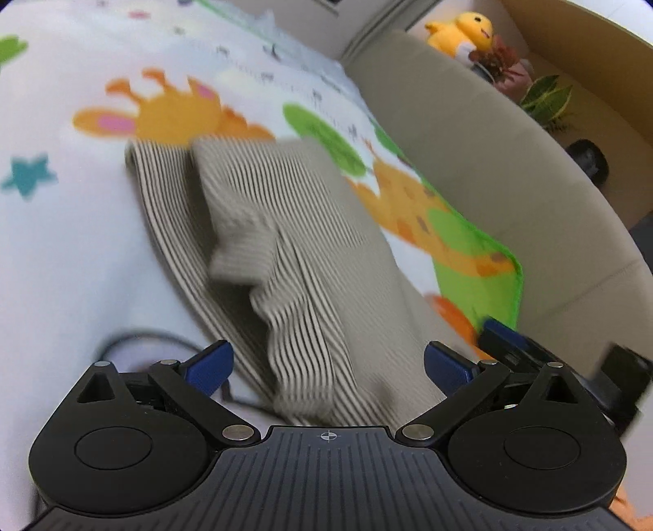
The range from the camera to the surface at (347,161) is 43.2 cm.
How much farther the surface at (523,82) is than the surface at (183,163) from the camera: 63.4 cm.
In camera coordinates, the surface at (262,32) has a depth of 61.3 cm.
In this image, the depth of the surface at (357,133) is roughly 56.1 cm.
